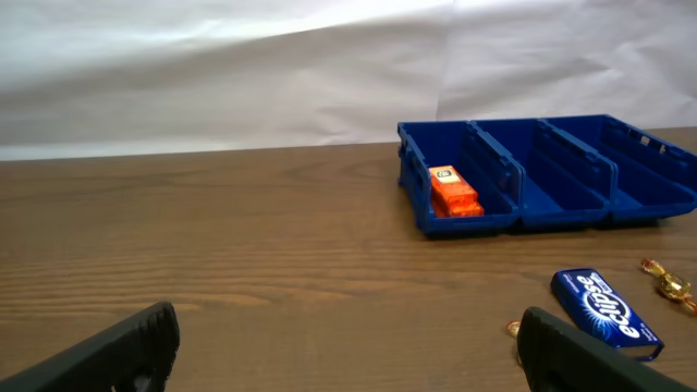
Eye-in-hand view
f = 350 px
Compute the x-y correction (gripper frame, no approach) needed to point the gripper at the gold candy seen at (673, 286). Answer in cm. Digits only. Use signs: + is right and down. 28.1, 13.4
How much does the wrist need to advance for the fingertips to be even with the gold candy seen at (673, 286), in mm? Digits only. 188
